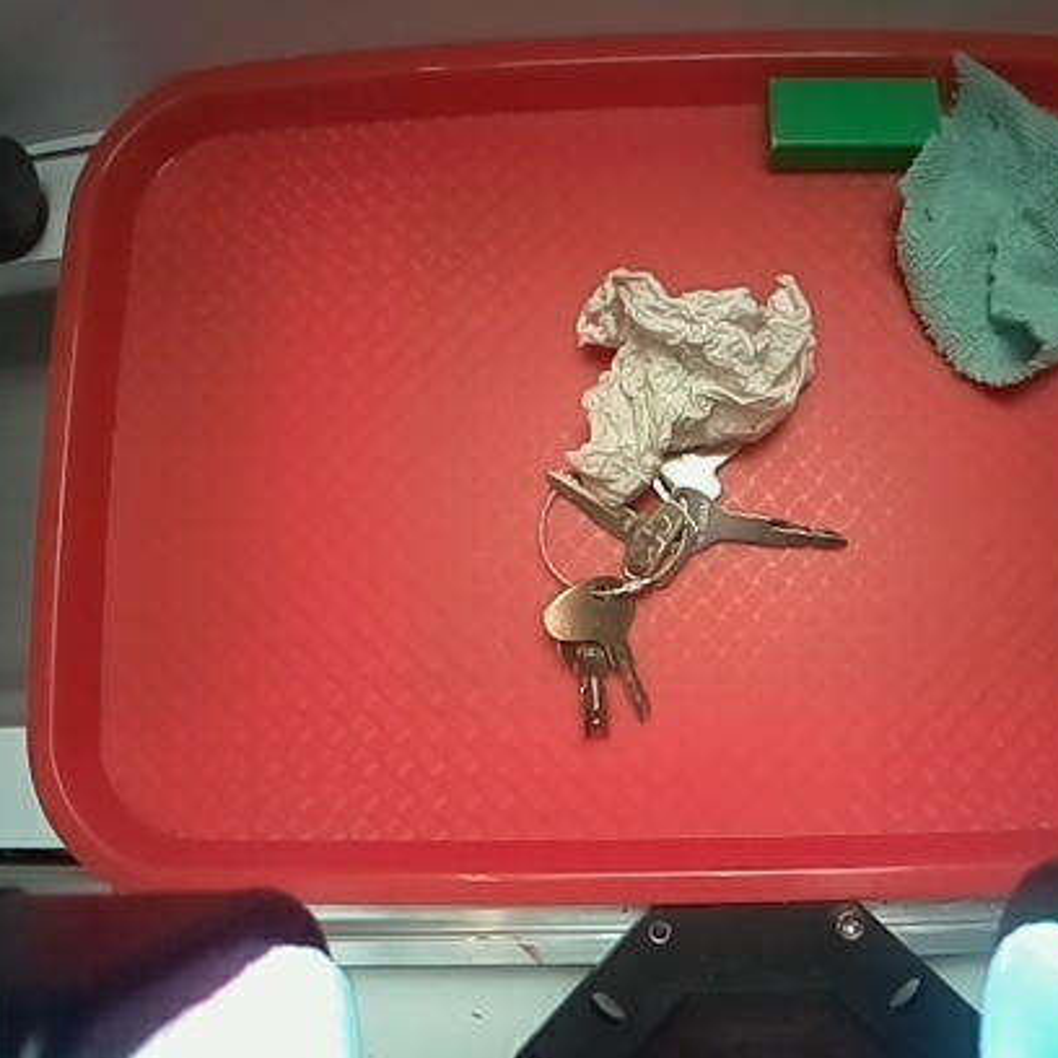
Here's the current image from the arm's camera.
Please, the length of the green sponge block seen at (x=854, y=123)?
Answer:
Maybe 6 cm.
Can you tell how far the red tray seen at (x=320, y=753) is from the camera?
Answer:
29 cm from the camera.
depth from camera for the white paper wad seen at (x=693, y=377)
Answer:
Depth: 28 cm.
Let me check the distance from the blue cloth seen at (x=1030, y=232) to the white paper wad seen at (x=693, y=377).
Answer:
roughly 13 cm
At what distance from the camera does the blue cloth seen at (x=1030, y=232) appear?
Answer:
Maybe 29 cm.
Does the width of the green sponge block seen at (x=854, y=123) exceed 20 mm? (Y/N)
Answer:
Y
